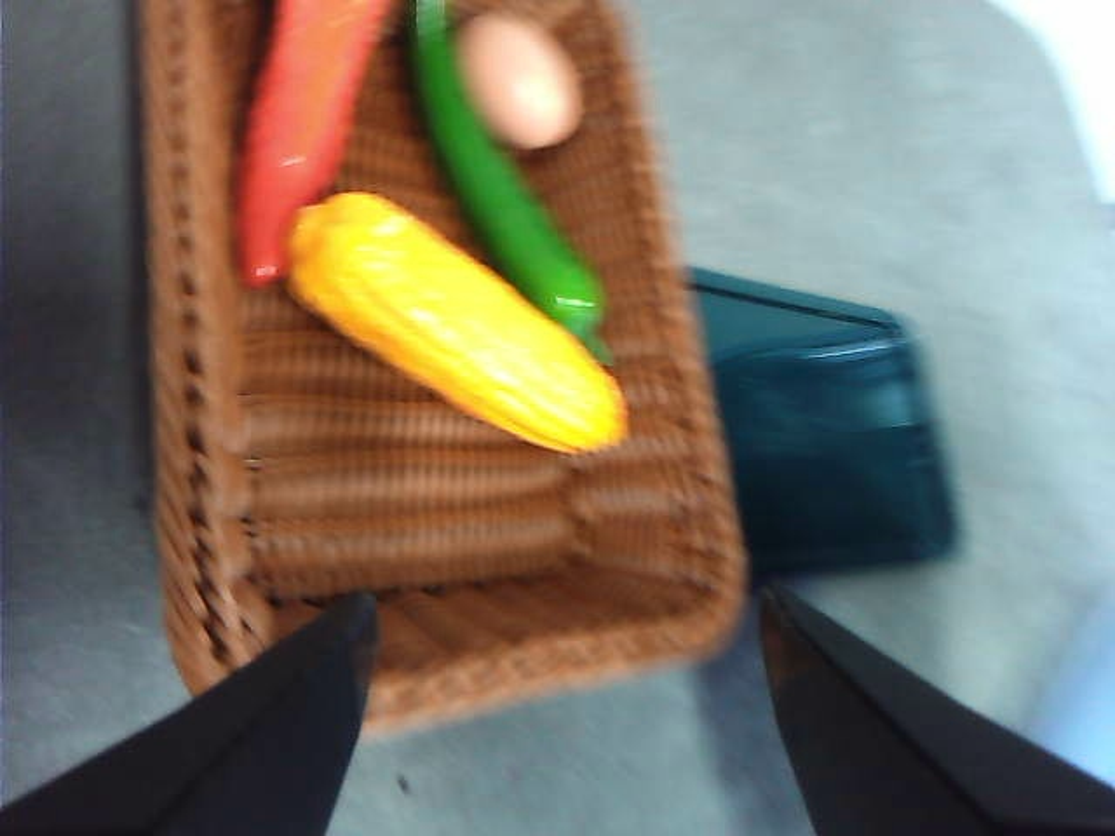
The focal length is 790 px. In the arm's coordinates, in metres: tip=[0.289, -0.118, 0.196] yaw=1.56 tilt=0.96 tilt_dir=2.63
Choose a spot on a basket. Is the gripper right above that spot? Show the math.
Basket: pixel (209, 436)
Spot straight below the gripper: (267, 708)
Error right in the image ≈ -0.043 m
Error up in the image ≈ 0.059 m
Image right, in the arm's axes = (cos(yaw), sin(yaw)) = (cos(1.56), sin(1.56)) = (0.011, 1.000)
Image up, in the arm's axes = (-sin(yaw), cos(yaw)) = (-1.000, 0.011)
Move = error right × image right + error up × image up = -0.043 × (0.011, 1.000) + 0.059 × (-1.000, 0.011) = (-0.059, -0.042) m
Target = tip + move = (0.289, -0.118) + (-0.059, -0.042) = (0.230, -0.160) m
Length of the move = √((-0.059)² + (-0.042)²) = 0.072 m
Lined up (within 0.02 m)? 0.072 ≥ 0.02, so no
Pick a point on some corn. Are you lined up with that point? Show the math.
Corn: pixel (457, 323)
Spot straight below the gripper: (267, 708)
Error right in the image ≈ 0.025 m
Error up in the image ≈ 0.117 m
Image right, in the arm's axes = (cos(yaw), sin(yaw)) = (cos(1.56), sin(1.56)) = (0.011, 1.000)
Image up, in the arm's axes = (-sin(yaw), cos(yaw)) = (-1.000, 0.011)
Move = error right × image right + error up × image up = 0.025 × (0.011, 1.000) + 0.117 × (-1.000, 0.011) = (-0.117, 0.026) m
Target = tip + move = (0.289, -0.118) + (-0.117, 0.026) = (0.172, -0.092) m
Length of the move = √((-0.117)² + 0.026²) = 0.120 m
Lined up (within 0.02 m)? 0.120 ≥ 0.02, so no
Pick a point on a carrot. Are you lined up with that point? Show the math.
Carrot: pixel (305, 122)
Spot straight below the gripper: (267, 708)
Error right in the image ≈ -0.033 m (measured in the arm's xy plane; from this camera angle, the point appears right of the landing spot)
Error up in the image ≈ 0.179 m
Image right, in the arm's axes = (cos(yaw), sin(yaw)) = (cos(1.56), sin(1.56)) = (0.011, 1.000)
Image up, in the arm's axes = (-sin(yaw), cos(yaw)) = (-1.000, 0.011)
Move = error right × image right + error up × image up = -0.033 × (0.011, 1.000) + 0.179 × (-1.000, 0.011) = (-0.179, -0.031) m
Target = tip + move = (0.289, -0.118) + (-0.179, -0.031) = (0.110, -0.149) m
Length of the move = √((-0.179)² + (-0.031)²) = 0.182 m
Lined up (within 0.02 m)? 0.182 ≥ 0.02, so no
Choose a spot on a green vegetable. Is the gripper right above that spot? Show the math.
Green vegetable: pixel (506, 192)
Spot straight below the gripper: (267, 708)
Error right in the image ≈ 0.049 m
Error up in the image ≈ 0.197 m
Image right, in the arm's axes = (cos(yaw), sin(yaw)) = (cos(1.56), sin(1.56)) = (0.011, 1.000)
Image up, in the arm's axes = (-sin(yaw), cos(yaw)) = (-1.000, 0.011)
Move = error right × image right + error up × image up = 0.049 × (0.011, 1.000) + 0.197 × (-1.000, 0.011) = (-0.196, 0.051) m
Target = tip + move = (0.289, -0.118) + (-0.196, 0.051) = (0.093, -0.067) m
Length of the move = √((-0.196)² + 0.051²) = 0.203 m
Lined up (within 0.02 m)? 0.203 ≥ 0.02, so no
